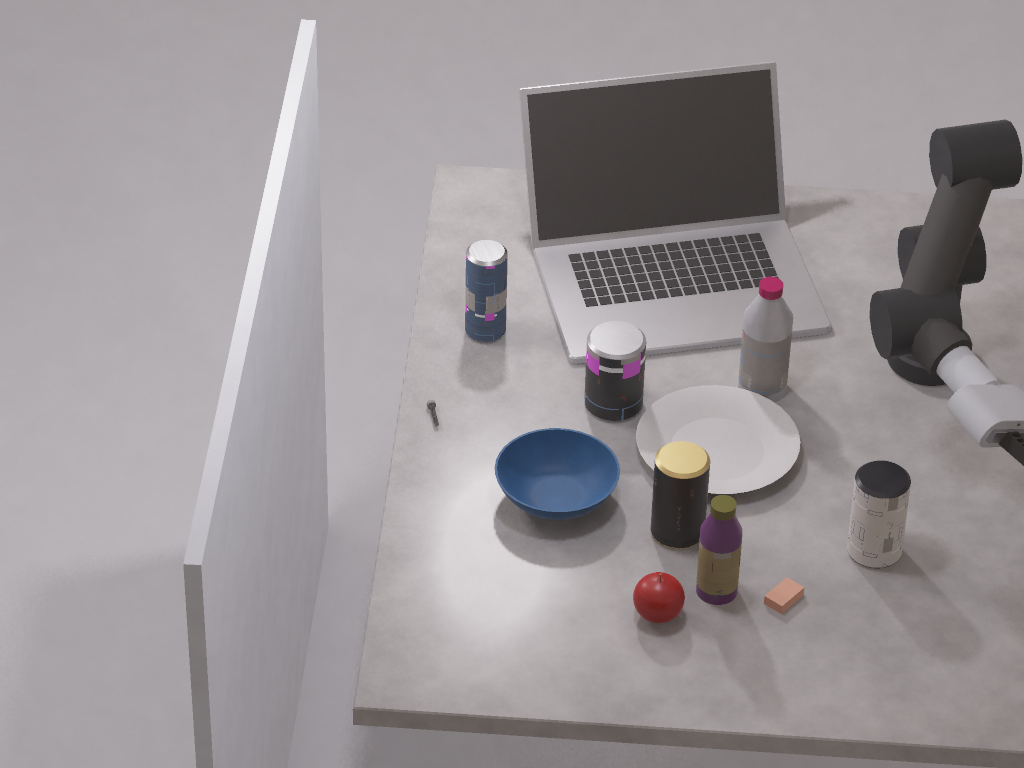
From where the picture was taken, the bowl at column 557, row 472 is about 410 centimetres away.
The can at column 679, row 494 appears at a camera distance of 394 centimetres.
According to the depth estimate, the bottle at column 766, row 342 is 414 centimetres from the camera.
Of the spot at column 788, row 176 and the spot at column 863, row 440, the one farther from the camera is the spot at column 788, row 176.
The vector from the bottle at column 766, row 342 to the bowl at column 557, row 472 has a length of 31 centimetres.
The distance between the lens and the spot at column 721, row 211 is 446 centimetres.
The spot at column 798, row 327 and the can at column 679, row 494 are 45 centimetres apart.
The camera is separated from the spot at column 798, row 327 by 431 centimetres.
